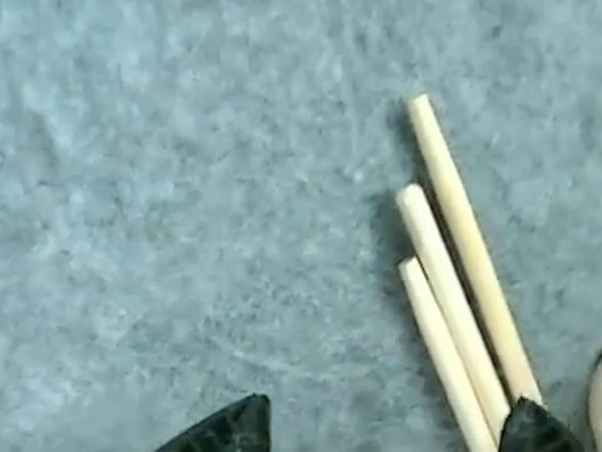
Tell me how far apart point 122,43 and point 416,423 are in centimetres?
9.9

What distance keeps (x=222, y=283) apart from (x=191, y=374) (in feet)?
0.064

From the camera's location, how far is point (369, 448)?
15.0 centimetres

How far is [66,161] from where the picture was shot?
0.135m

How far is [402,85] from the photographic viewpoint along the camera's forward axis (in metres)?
0.146

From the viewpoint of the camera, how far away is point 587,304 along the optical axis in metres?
0.158

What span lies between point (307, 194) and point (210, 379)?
4.3 centimetres

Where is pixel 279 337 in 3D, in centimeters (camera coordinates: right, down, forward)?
(-0.5, 2.3, 14.5)

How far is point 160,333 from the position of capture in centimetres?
14.0

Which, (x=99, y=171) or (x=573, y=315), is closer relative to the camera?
(x=99, y=171)

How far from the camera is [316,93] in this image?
0.469ft

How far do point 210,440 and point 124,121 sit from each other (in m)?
0.063

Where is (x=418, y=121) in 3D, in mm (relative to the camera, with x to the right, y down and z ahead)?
(24, -21, 144)

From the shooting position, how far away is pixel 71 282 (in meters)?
0.136

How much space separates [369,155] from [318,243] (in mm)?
21

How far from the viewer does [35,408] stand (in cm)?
13.6

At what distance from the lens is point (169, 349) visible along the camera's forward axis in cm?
14.0

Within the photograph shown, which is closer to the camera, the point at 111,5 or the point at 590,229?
the point at 111,5

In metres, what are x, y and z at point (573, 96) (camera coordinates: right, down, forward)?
(0.058, -0.028, 0.153)

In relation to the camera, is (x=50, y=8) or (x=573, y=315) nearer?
(x=50, y=8)

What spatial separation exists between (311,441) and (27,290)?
65mm
